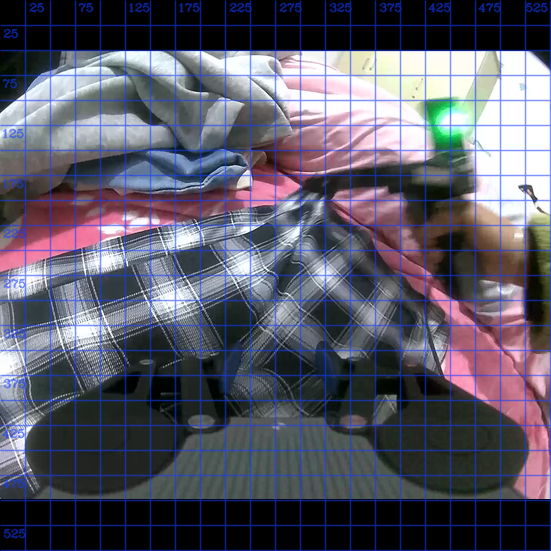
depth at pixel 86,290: 131 mm.
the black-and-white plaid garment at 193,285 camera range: 168 mm.
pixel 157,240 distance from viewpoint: 185 mm.
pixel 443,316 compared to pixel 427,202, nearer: Pixel 427,202.
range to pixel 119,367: 111 mm.
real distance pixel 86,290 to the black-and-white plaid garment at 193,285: 74 mm.
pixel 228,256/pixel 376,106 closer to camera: Pixel 228,256.
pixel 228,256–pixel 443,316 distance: 244 mm.
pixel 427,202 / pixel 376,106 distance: 249 mm.
